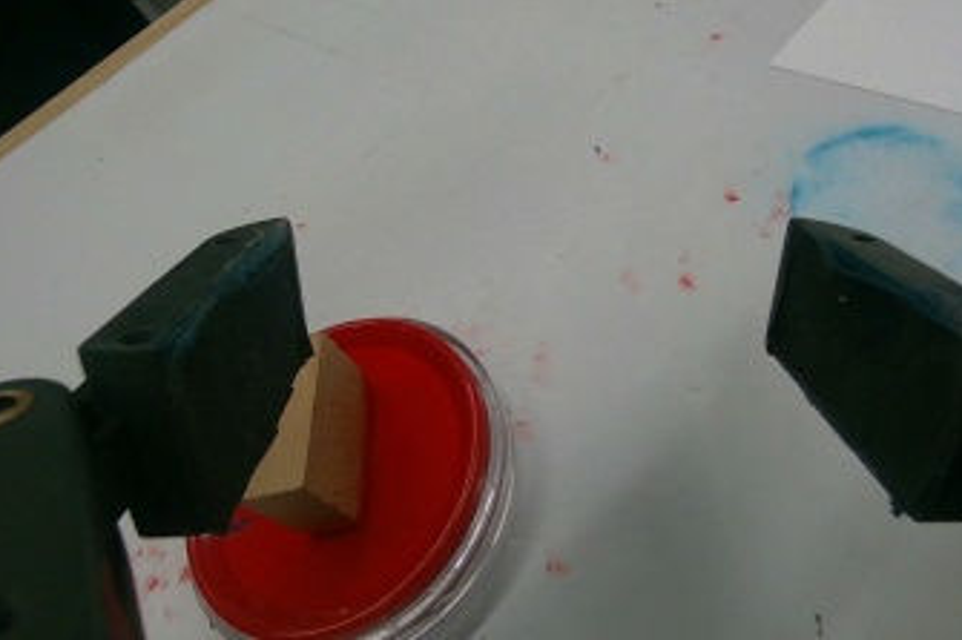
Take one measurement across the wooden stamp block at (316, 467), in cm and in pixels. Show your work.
True size ≈ 3.7 cm
Edge pixels: (291, 528), (358, 369)
Apparent size = √((358 - 291)² + (528 - 369)²) = 173 px
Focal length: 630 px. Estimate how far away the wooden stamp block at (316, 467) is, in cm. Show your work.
Depth = focal length × true size / apparent size = 630 × 3.7 / 173 = 13.5 cm
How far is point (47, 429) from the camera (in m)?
0.063
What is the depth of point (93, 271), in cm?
24.8
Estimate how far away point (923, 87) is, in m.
0.167
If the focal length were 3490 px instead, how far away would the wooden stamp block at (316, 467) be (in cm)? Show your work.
Depth = focal length × true size / apparent size = 3490 × 3.7 / 173 = 74.6 cm
